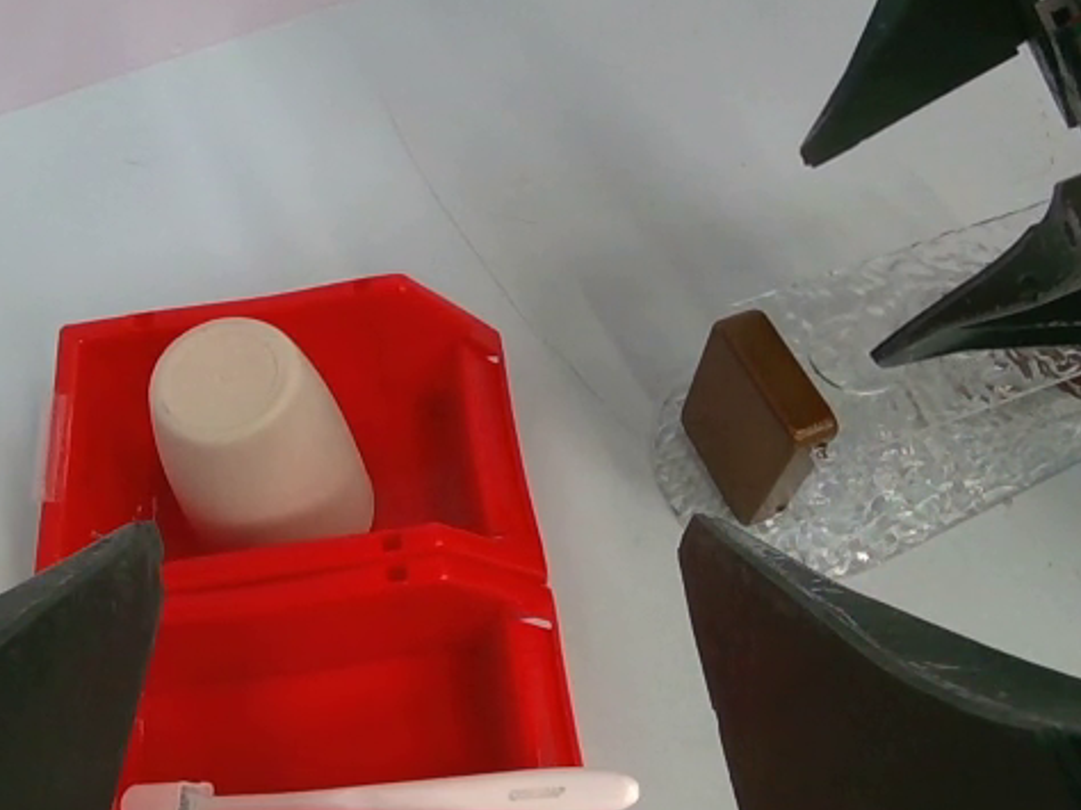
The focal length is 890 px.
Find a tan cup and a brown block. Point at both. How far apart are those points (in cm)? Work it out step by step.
Tan cup: pixel (254, 439), depth ≈ 32.1 cm
Brown block: pixel (756, 416), depth ≈ 33.9 cm
Offset in the image plane ≈ 18.8 cm
Depth offset = 33.9 - 32.1 = 1.8 cm
Total distance = √(offset in the image plane² + depth offset²) = √(18.8² + 1.8²) = 18.9 cm
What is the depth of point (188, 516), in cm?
35.2
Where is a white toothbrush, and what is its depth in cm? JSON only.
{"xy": [532, 792], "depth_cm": 27.7}
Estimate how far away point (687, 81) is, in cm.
51.3
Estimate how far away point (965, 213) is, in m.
0.457
